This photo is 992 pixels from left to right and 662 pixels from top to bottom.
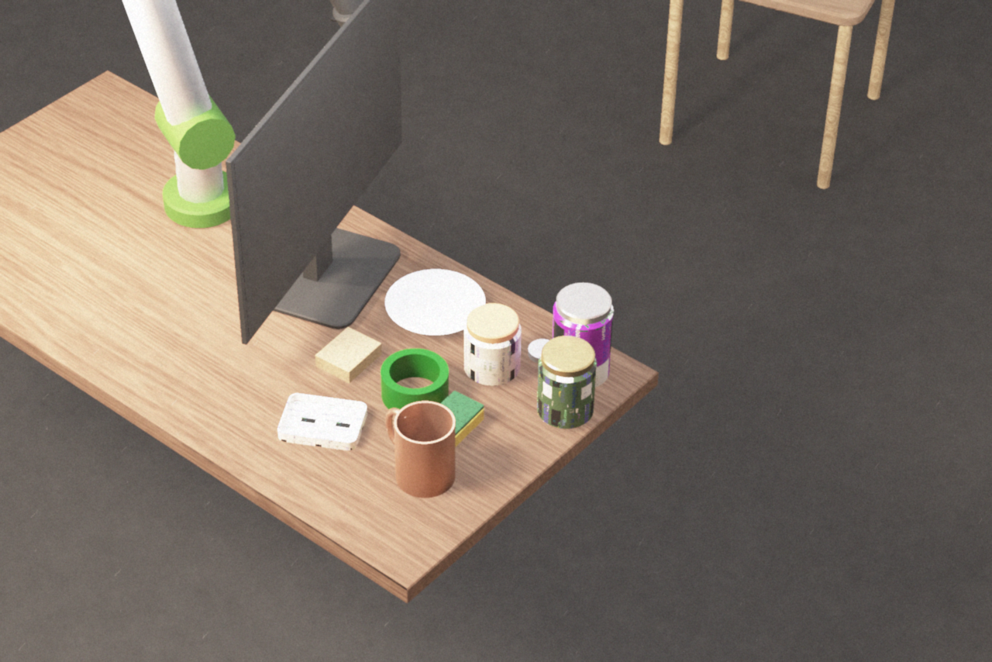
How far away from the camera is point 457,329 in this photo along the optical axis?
3299 millimetres

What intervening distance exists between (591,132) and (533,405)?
6.067ft

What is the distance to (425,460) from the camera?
3004mm

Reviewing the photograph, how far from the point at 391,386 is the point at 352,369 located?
0.092 meters

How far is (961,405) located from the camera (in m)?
4.279

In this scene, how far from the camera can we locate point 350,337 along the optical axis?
3.272 meters

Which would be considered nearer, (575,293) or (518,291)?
(575,293)

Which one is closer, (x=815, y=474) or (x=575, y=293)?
(x=575, y=293)

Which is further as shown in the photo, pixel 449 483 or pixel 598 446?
pixel 598 446

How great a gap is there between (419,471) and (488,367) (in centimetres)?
24.9

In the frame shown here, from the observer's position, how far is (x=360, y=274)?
340.7 cm

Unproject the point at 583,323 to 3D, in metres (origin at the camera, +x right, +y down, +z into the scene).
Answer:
(0.129, -0.011, 3.134)

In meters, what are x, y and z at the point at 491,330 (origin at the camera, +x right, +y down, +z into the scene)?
(-0.006, -0.001, 3.173)

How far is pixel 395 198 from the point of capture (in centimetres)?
475.9

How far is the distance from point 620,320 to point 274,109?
1.561 meters

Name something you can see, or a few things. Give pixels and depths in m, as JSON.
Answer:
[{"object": "jar", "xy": [492, 344], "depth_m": 3.173}, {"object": "tray", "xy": [322, 422], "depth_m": 3.163}]

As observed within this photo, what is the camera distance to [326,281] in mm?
3391

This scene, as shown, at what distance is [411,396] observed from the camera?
3.147 m
